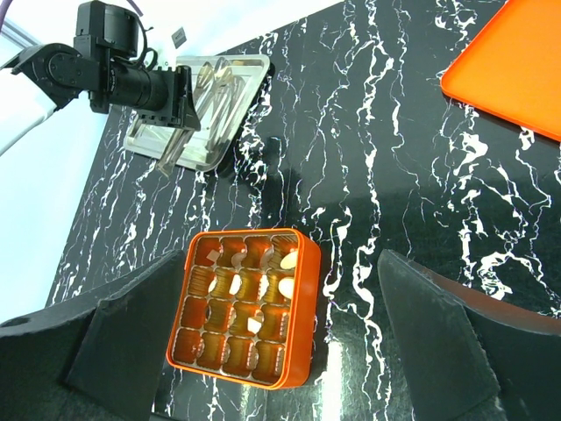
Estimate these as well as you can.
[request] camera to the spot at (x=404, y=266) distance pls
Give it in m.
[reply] I'd estimate 0.120 meters.
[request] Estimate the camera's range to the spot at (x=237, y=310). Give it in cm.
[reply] 45.3 centimeters or so.
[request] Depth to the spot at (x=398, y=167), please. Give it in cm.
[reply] Depth: 44.6 centimeters.
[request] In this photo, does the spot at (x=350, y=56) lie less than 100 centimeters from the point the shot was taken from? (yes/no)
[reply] yes
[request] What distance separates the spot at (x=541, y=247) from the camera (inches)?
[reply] I'd say 13.3 inches.
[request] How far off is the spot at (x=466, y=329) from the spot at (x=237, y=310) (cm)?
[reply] The distance is about 40.1 centimeters.
